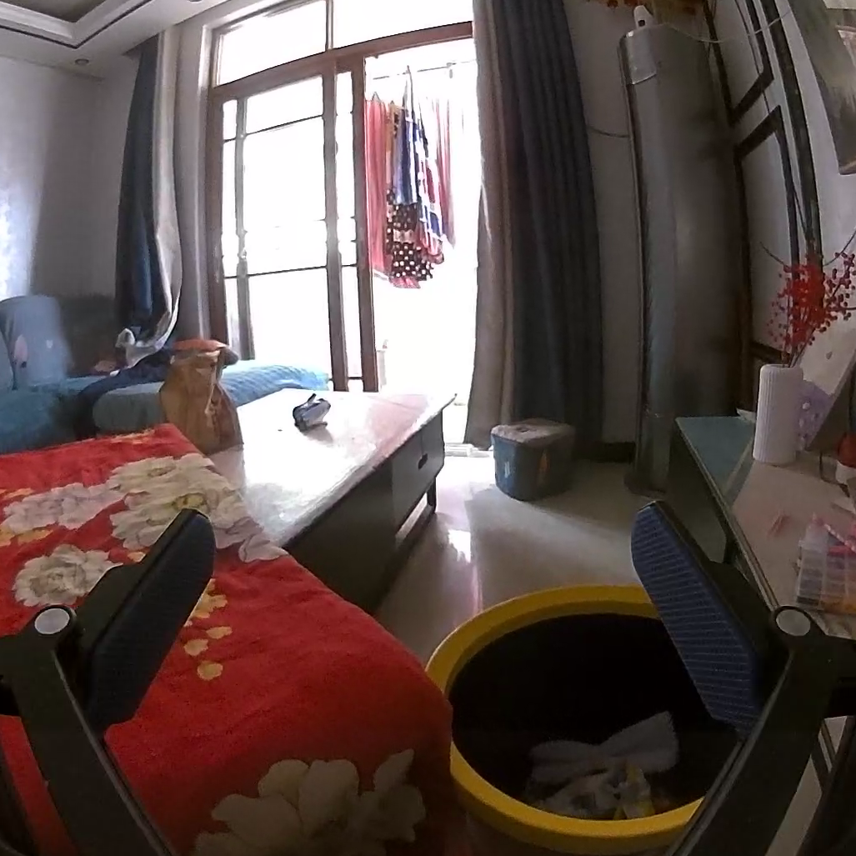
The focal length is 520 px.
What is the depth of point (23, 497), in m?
0.492
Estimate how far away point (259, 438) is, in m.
1.327
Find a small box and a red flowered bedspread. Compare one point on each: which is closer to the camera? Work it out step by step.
Small box: pixel (534, 452), depth ≈ 183.2 cm
Red flowered bedspread: pixel (289, 734), depth ≈ 20.2 cm
Compare the depths: 20.2 < 183.2
Answer: red flowered bedspread
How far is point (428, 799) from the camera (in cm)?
21.7
